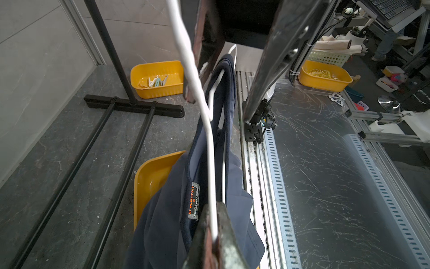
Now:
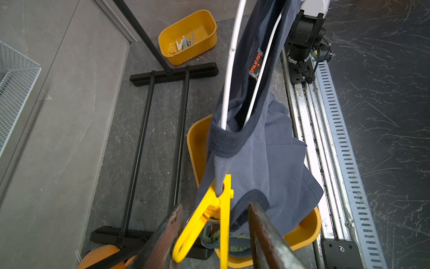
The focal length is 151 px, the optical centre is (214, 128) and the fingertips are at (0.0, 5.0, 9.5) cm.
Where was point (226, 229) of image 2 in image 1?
out of view
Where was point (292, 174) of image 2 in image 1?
[239, 228]
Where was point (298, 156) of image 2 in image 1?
[245, 208]
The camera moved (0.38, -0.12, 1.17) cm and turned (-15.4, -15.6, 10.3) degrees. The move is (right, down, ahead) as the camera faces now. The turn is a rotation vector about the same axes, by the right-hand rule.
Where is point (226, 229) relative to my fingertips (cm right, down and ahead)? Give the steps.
Same point in image 1: out of view, so can't triangulate
Estimated depth: about 8.4 cm
Right of the camera: about 0.6 cm
Down from the camera: about 5.3 cm
From the fingertips = (right, down, depth) - fingertips = (0.6, 5.3, 8.4) - (0.0, 5.0, 9.5) = (0.6, 0.3, -1.1) cm
Would the fingertips close on that exact spot? yes
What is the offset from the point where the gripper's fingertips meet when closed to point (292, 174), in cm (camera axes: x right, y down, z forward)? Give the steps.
Same point in image 1: (239, 228)
Lens distortion: small
Corrected for the turn = (239, 228) rotated by (15.4, 15.6, -10.3) degrees = (292, 175)
Disparity in y = 175 - 174 = 1 px, too small to triangulate
Estimated depth: about 30.4 cm
Right of the camera: about 15.7 cm
Down from the camera: about 8.7 cm
From the fingertips = (right, down, depth) - fingertips = (15.7, 8.7, 30.4) - (0.0, 5.0, 9.5) = (15.7, 3.7, 20.9) cm
Would the fingertips close on that exact spot? no
